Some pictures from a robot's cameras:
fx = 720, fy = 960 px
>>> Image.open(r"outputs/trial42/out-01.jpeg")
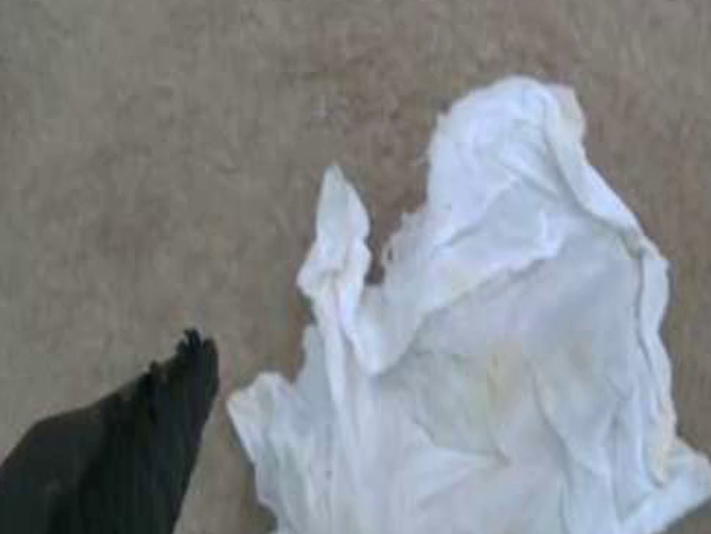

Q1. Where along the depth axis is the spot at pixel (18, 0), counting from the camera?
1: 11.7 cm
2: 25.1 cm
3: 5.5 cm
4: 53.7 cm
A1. 2: 25.1 cm

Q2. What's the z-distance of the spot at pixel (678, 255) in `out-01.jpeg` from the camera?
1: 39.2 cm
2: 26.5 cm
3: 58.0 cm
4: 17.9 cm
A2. 4: 17.9 cm

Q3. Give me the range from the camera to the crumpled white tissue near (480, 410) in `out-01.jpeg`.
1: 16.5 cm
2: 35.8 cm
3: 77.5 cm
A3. 1: 16.5 cm

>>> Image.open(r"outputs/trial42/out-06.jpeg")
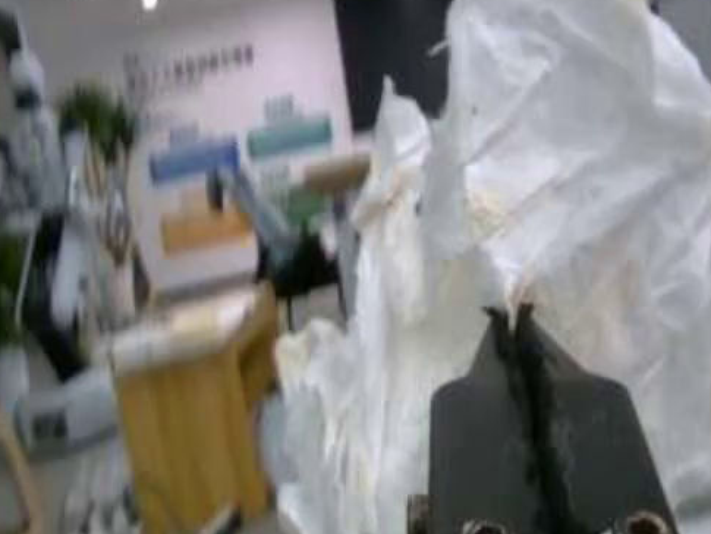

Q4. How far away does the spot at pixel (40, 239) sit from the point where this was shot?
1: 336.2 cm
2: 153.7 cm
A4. 1: 336.2 cm

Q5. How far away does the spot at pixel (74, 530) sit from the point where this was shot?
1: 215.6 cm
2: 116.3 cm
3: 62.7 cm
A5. 1: 215.6 cm

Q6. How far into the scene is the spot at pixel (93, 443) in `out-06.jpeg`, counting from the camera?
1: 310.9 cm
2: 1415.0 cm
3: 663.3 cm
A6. 1: 310.9 cm

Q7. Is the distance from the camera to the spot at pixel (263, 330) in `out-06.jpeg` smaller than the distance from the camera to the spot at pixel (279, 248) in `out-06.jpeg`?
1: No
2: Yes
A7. 2: Yes

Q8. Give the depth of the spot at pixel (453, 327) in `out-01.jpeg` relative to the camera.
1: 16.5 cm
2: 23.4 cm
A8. 1: 16.5 cm

